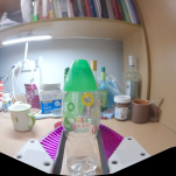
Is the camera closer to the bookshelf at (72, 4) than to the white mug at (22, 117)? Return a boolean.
false

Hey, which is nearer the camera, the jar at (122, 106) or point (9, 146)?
point (9, 146)

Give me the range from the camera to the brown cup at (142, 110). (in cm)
37.3

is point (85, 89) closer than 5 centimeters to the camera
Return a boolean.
false

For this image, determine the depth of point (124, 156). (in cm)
6.6

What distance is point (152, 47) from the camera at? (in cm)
40.3

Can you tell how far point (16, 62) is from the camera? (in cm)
68.0

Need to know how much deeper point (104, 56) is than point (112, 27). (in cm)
33.6

